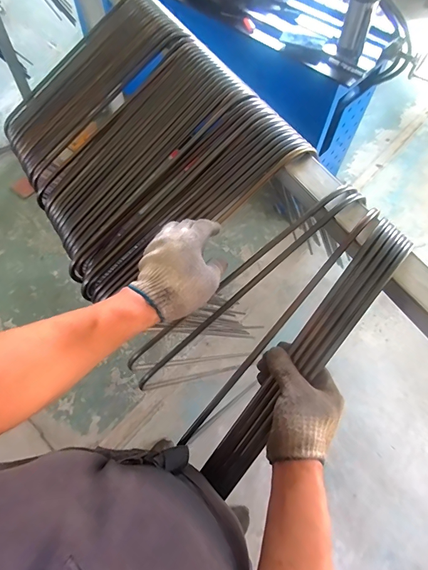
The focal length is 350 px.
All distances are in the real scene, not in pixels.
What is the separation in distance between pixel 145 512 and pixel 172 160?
1.626ft

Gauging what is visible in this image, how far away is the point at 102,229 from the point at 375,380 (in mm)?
1514

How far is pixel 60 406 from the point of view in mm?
1464

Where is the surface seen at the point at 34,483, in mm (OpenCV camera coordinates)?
(-131, 144, 266)

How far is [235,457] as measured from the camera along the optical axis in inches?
18.98

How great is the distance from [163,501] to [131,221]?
0.421 m

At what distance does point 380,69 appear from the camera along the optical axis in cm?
140.8

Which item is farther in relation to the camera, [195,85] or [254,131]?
[195,85]

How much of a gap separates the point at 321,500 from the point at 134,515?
19.8 centimetres

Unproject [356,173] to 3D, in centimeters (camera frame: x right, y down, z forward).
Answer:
(87.1, -68.8, 208.3)

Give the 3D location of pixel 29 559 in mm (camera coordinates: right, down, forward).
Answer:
(-101, 150, 202)

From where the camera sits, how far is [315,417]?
408mm

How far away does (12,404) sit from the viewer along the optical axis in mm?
364

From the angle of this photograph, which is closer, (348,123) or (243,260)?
(348,123)

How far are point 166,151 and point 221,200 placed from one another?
0.481 feet

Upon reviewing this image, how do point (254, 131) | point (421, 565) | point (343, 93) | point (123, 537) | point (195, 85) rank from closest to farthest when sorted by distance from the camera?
point (123, 537)
point (254, 131)
point (195, 85)
point (343, 93)
point (421, 565)

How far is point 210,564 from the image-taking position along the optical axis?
1.025ft

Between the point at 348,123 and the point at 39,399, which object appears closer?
the point at 39,399

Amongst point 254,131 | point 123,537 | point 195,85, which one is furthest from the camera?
point 195,85

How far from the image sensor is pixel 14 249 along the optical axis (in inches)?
69.94

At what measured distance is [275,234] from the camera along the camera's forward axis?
6.087 feet

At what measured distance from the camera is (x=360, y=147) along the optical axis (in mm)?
2173

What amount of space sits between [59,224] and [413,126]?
2458mm
